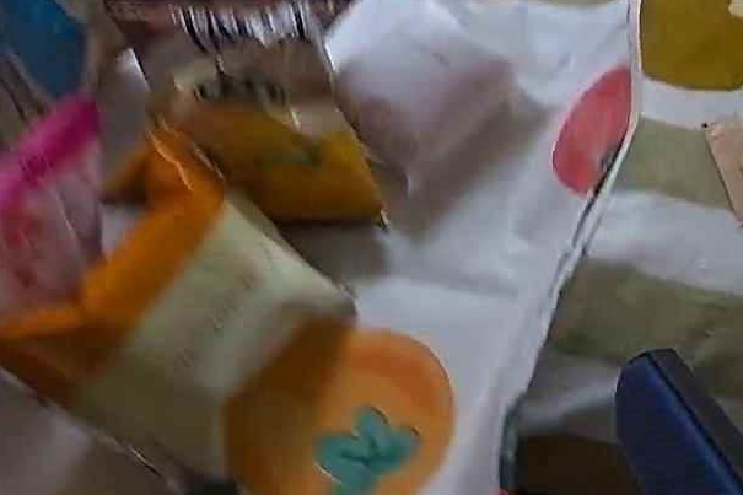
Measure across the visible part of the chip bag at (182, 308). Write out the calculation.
Physical size ≈ 9.3 cm
Edges: (89, 422), (260, 216)
Size in the image = √((260 - 89)² + (422 - 216)²) = 268 px
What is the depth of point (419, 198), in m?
0.322
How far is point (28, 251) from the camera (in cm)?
24.7
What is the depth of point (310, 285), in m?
0.264
